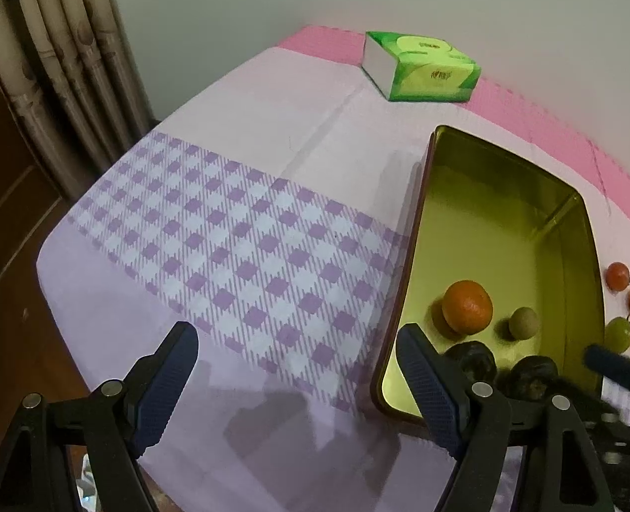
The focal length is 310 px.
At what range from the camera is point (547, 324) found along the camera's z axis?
200 millimetres

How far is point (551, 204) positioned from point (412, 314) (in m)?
0.204

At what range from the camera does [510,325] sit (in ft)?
0.624

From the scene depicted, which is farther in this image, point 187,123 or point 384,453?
point 187,123

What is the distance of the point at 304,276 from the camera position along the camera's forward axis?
0.212 metres

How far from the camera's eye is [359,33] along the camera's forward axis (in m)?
0.446

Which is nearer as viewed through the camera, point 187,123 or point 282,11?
point 187,123

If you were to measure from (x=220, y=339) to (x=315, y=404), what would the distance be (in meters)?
0.073

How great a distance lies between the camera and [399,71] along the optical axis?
293mm

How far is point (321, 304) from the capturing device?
0.203 m

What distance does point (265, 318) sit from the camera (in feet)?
0.644

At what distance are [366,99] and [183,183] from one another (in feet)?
0.753

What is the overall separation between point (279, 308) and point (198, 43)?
2.458 ft

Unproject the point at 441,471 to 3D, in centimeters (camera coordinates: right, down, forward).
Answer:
(8.4, 14.0, 15.0)

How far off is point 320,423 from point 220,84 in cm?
38.3

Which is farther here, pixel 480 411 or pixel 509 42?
pixel 509 42

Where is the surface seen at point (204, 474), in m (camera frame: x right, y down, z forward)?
(-0.064, 0.135, 0.143)

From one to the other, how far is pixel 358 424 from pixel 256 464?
0.067 m

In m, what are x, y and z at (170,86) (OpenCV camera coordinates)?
(-0.450, -0.532, 0.778)

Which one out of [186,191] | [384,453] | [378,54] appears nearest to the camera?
[384,453]

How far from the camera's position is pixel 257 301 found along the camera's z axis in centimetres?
20.2

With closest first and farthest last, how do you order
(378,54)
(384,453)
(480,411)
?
1. (480,411)
2. (384,453)
3. (378,54)

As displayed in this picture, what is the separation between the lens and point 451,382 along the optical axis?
75 mm
